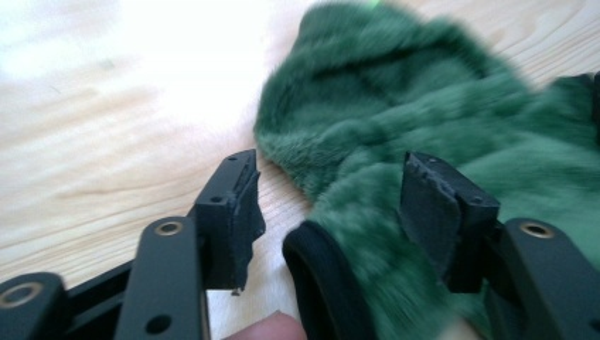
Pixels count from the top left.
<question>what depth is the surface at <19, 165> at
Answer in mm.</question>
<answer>approx. 134 mm</answer>
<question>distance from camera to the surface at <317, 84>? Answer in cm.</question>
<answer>approx. 15.4 cm</answer>
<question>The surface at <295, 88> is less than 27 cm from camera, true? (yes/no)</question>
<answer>yes</answer>
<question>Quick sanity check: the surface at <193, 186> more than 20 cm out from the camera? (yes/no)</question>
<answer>no</answer>
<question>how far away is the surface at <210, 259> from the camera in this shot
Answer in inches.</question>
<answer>approx. 2.8 in</answer>
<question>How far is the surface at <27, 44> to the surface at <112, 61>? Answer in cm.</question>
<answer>approx. 5.2 cm</answer>
